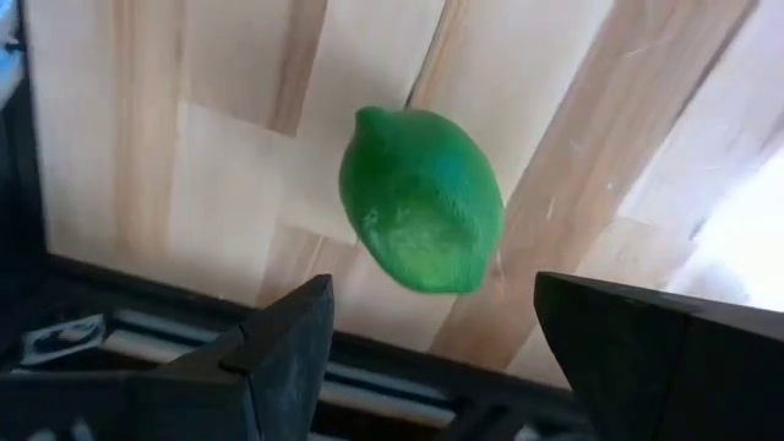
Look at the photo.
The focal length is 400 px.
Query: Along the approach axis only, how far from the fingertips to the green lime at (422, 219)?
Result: Moving straight along its axis, the tool tip reaches the level of the green lime at (422, 219) after 0.5 in.
